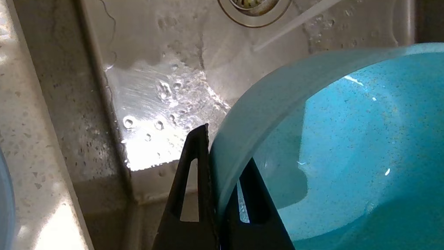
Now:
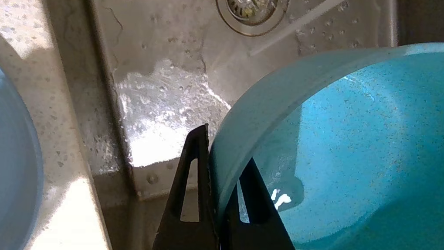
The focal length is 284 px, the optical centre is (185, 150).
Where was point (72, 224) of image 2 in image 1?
[56, 248]
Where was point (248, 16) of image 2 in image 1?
[250, 5]
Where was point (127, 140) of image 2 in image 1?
[123, 142]
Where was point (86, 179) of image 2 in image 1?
[68, 201]
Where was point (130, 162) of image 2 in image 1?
[127, 165]
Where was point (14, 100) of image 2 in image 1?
out of view
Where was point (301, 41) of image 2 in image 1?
[310, 33]
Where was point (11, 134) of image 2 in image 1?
out of view
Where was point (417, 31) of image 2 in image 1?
[438, 17]
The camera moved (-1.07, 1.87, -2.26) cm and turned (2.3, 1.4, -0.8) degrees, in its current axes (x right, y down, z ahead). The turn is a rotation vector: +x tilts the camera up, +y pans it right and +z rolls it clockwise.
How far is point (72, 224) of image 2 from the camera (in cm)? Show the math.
In image 1: (56, 248)
Lens distortion: small
Corrected for the turn = (56, 248) rotated by (-2.3, -1.4, 0.8) degrees = (44, 260)
Disparity in y = 260 - 224 = 36 px
Pixels from centre = 260 - 150 = 110 px
Depth = (focal length × move down - pixels from centre × move ahead) / disparity = (284 × 1.87 - 110 × (-2.26)) / 36 = (531.08 - (-248.6)) / 36 = 779.68 / 36 = 21.7 cm
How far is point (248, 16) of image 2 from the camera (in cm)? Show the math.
In image 1: (250, 5)
Lens distortion: small
Corrected for the turn = (250, 5) rotated by (-2.3, -1.4, 0.8) degrees = (243, 21)
Disparity in x = 243 - 248 = -5 px, too small to triangulate
Estimated depth ≈ 42.4 cm
